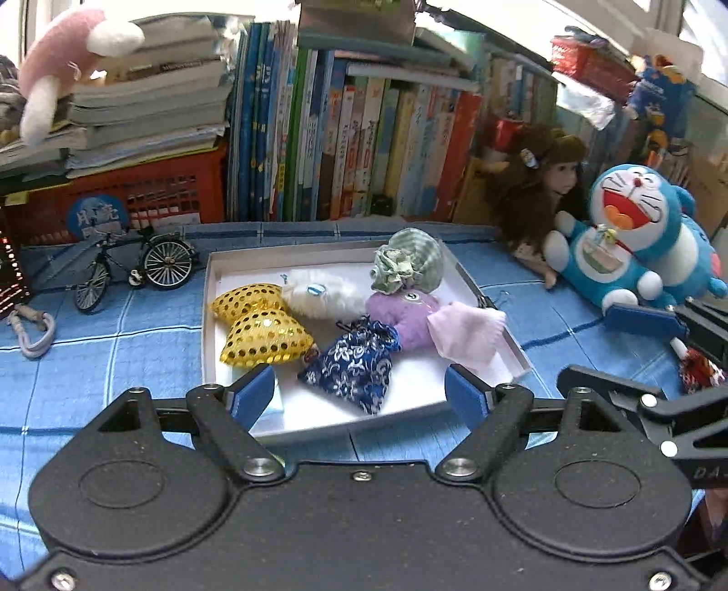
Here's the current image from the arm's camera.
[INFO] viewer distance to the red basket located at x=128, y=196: 346 millimetres
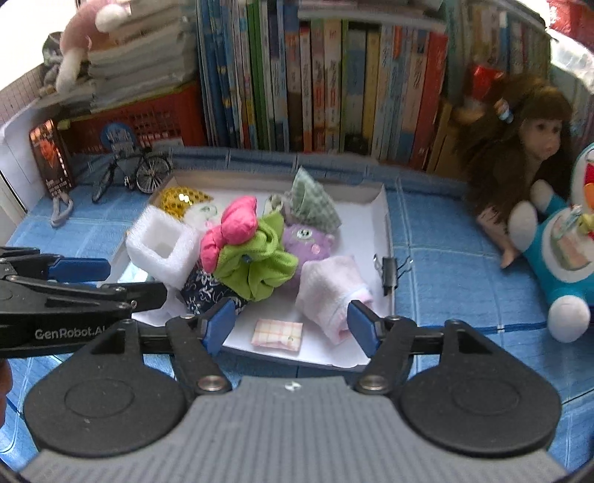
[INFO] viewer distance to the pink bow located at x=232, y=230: 200 millimetres
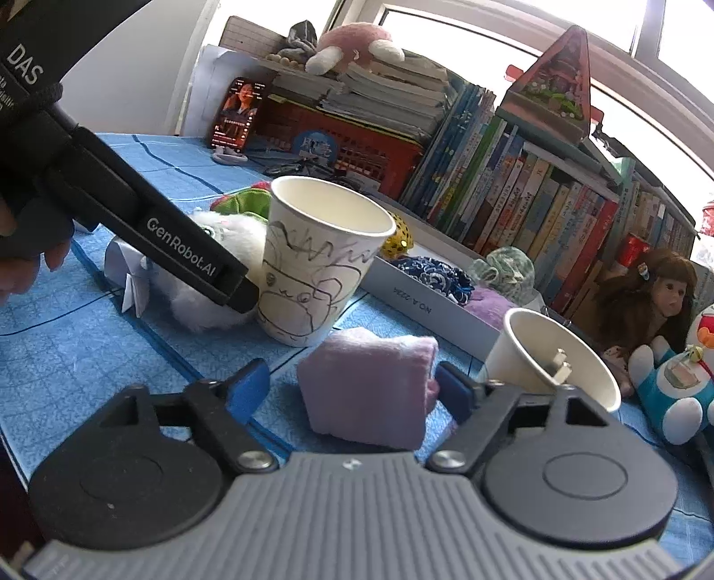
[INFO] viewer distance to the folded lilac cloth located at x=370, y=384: 142 millimetres
